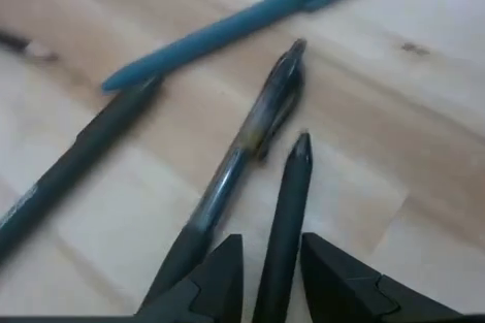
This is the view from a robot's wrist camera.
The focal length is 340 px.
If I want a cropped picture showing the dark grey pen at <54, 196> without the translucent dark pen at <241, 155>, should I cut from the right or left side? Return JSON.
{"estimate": "right"}
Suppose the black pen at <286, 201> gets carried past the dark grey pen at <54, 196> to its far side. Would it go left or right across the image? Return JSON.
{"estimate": "left"}
